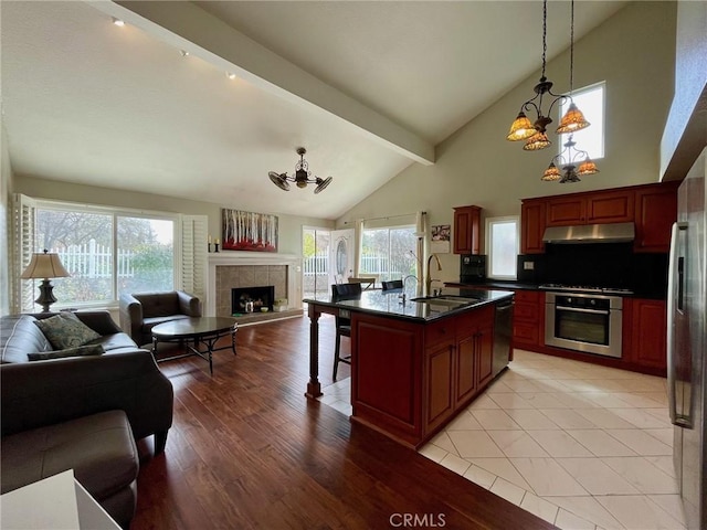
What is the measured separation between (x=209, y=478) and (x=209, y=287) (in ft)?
13.8

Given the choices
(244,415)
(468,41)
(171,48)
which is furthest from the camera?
(468,41)

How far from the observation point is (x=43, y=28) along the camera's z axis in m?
2.40

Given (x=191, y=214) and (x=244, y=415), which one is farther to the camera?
(x=191, y=214)

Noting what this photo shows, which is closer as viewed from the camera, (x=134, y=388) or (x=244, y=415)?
(x=134, y=388)

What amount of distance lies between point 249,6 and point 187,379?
3608 millimetres

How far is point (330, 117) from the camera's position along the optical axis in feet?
12.4

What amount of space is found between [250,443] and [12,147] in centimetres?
446

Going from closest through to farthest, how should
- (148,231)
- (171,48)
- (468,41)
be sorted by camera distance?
(171,48) < (468,41) < (148,231)

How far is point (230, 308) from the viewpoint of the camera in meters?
5.85

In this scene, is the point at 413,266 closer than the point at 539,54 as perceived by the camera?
No

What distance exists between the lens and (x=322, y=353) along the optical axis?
4.02 metres

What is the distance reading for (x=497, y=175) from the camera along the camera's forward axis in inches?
197

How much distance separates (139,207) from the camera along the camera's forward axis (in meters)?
4.84

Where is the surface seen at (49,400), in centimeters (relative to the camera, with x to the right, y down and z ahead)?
(-160, 71, 154)

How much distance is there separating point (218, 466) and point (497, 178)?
534cm

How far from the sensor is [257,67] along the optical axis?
2861mm

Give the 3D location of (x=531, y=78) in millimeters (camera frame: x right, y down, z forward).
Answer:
(2839, -2962, 4648)

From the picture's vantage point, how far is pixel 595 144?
416 centimetres

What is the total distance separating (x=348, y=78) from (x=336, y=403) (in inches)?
144

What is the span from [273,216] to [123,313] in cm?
337

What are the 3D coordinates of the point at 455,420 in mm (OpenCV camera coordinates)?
(829, 1259, 2369)

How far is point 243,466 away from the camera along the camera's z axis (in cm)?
182
